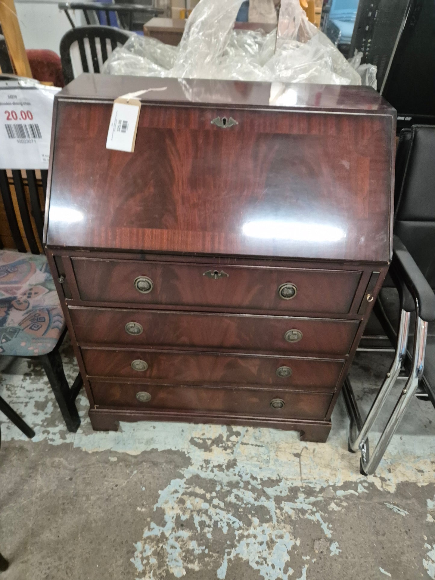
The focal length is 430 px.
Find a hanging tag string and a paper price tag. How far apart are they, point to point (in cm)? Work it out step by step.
Hanging tag string: at (140, 93), depth ≈ 96.8 cm
Paper price tag: at (126, 120), depth ≈ 92.2 cm
Difference across the image ≈ 8.3 cm
Depth difference = 96.8 - 92.2 = 4.6 cm
Distance = √(difference across the image² + depth difference²) = √(8.3² + 4.6²) = 9.5 cm
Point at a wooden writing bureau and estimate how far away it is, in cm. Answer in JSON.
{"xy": [219, 245], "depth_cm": 92.2}
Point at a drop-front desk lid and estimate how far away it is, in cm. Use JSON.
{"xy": [224, 170], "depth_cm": 93.2}
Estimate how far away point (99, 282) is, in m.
0.993
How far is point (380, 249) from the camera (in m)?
0.923
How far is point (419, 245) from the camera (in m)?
1.229
